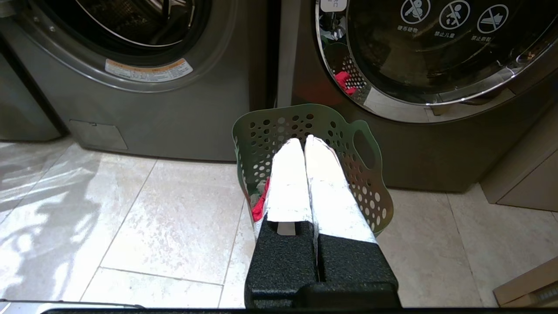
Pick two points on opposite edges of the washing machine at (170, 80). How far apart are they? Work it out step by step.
Real span ≈ 62.8 cm
Opposite edges: (35, 80), (265, 80)
Span in pixels = 265 - 35 = 230 px
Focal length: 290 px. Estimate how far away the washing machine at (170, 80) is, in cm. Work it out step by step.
Depth = focal length * real span / span in pixels = 290 * 62.8 / 230 = 79.2 cm
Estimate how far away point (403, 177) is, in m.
0.88
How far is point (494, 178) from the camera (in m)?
0.90
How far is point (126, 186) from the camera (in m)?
0.89
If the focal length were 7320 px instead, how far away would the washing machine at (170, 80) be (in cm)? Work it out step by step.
Depth = focal length * real span / span in pixels = 7320 * 62.8 / 230 = 1998.7 cm
